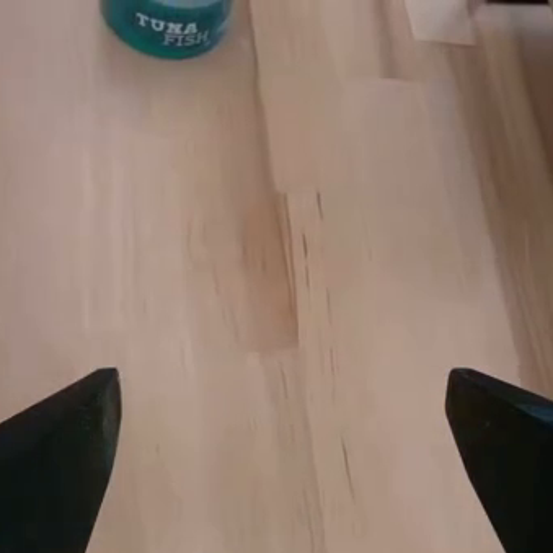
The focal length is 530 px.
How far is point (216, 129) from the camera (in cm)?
24.9
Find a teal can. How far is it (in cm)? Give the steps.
Location: (172, 30)
Edges: (113, 29), (224, 29)
Span in pixels = 224 - 113 = 111 px
Actual span ≈ 5.1 cm
Depth = focal length × actual span / span in pixels = 530 × 5.1 / 111 = 24.4 cm
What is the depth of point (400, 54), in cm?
28.8
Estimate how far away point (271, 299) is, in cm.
23.4
